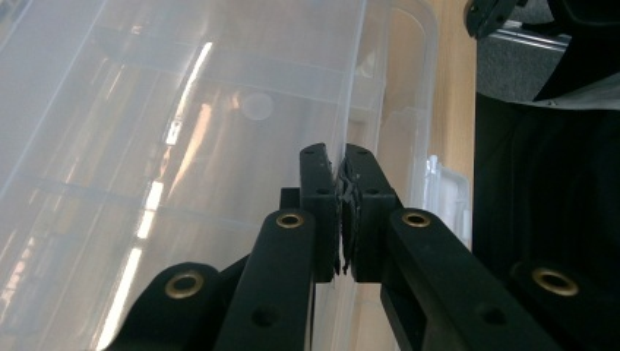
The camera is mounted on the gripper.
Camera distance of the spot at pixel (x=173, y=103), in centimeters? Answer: About 24.5 cm from the camera.
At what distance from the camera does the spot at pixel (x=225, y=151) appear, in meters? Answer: Roughly 0.243 m from the viewpoint.
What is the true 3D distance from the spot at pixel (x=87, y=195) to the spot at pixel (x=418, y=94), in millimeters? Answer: About 240 mm apart.
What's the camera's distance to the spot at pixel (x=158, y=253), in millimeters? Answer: It's 216 mm away.
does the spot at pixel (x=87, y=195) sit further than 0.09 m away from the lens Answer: yes
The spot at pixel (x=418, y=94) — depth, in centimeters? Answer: The camera is 21.2 cm from the spot at pixel (x=418, y=94).
